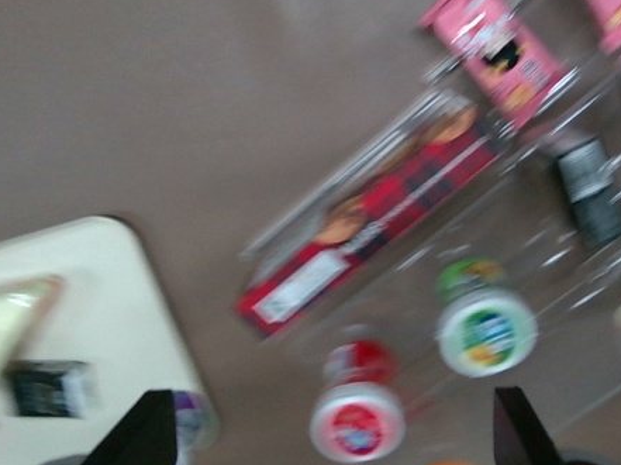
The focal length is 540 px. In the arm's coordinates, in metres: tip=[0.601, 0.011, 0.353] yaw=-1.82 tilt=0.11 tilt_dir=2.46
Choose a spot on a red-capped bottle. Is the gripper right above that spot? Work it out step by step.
Red-capped bottle: at (359, 412)
Spot straight below the gripper: (377, 200)
Offset right in the picture ≈ -0.013 m
Offset up in the picture ≈ -0.139 m
Picture right, in the arm's axes = (cos(yaw), sin(yaw)) = (cos(-1.82), sin(-1.82)) = (-0.247, -0.969)
Picture up, in the arm's axes = (-sin(yaw), cos(yaw)) = (0.969, -0.247)
Move = offset right × picture right + offset up × picture up = -0.013 × (-0.247, -0.969) + (-0.139) × (0.969, -0.247) = (-0.131, 0.047) m
Goal = tip + move = (0.601, 0.011) + (-0.131, 0.047) = (0.470, 0.058) m
Distance to move = √((-0.131)² + 0.047²) = 0.139 m
Lined up (within 0.02 m)? 0.139 ≥ 0.02, so no
